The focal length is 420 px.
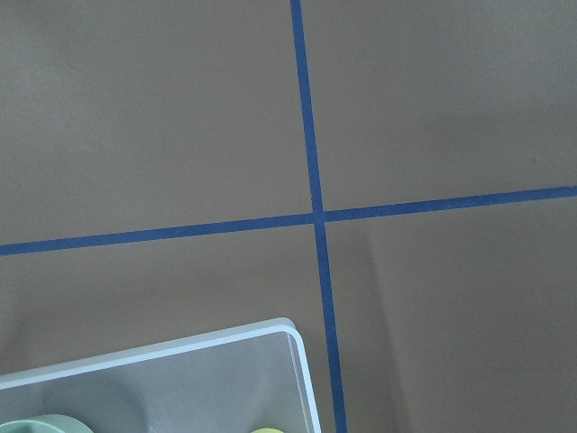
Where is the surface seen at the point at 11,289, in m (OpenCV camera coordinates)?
(-0.263, 0.066, 0.395)

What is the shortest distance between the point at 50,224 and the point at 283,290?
231 millimetres

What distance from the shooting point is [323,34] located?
0.405m

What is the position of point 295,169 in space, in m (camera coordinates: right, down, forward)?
(0.006, -0.047, 0.396)

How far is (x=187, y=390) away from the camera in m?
0.381

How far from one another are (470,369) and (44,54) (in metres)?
0.503

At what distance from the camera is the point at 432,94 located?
39.7 cm

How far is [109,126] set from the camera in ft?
1.328

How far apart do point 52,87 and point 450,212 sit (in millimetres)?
400

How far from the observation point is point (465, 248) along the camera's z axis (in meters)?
0.384

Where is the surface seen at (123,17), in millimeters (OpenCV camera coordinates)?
(-163, -199, 413)

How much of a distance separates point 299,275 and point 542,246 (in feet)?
0.731

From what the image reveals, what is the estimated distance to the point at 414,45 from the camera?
1.316 ft

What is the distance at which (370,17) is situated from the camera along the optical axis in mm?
405

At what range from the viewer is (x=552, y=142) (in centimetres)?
38.9

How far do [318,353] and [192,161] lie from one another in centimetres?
21.3

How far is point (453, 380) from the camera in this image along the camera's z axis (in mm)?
375

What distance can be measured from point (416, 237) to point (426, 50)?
18.0 cm
